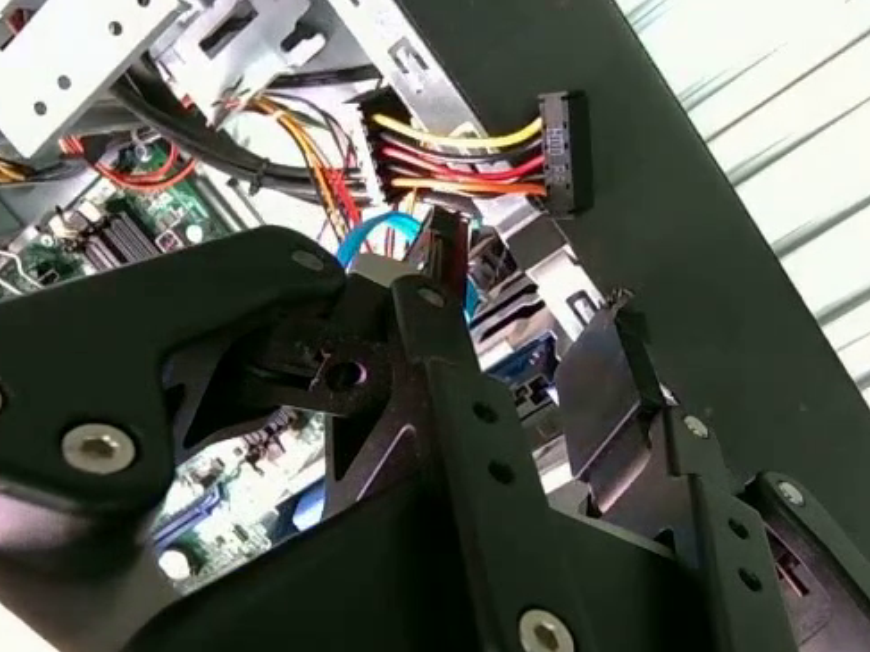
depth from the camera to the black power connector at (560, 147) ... 13.9 centimetres
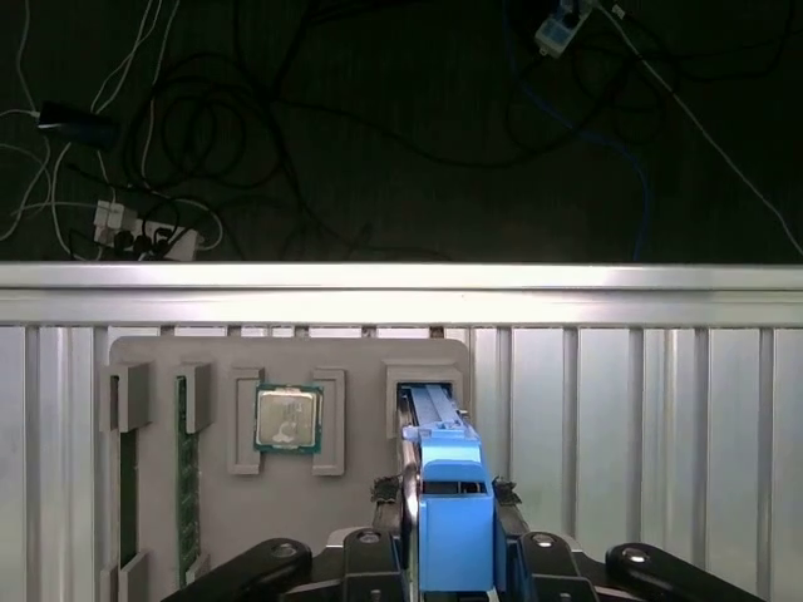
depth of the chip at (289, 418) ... 27.1 centimetres
